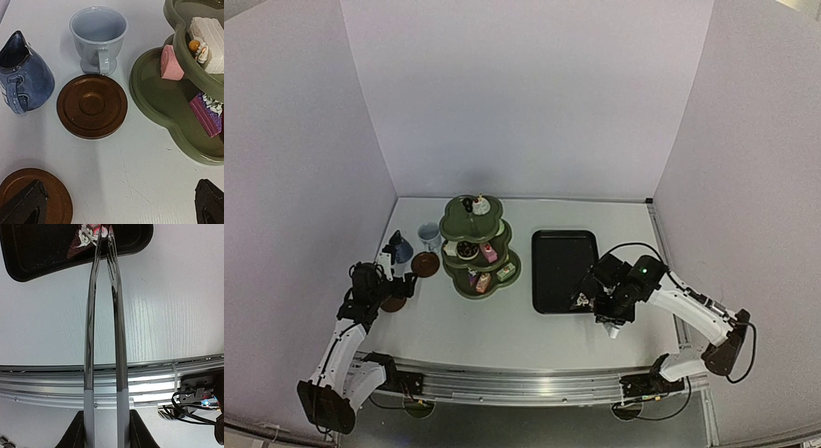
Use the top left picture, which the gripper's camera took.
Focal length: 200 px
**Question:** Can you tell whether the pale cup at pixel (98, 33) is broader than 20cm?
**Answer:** no

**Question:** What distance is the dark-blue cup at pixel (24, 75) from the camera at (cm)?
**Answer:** 25cm

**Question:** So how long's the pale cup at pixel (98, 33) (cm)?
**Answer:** 11cm

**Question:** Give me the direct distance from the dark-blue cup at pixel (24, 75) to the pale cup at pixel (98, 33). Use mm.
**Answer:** 144mm

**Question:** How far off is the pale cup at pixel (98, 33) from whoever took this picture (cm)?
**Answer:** 32cm

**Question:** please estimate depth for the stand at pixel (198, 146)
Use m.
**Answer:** 0.28m

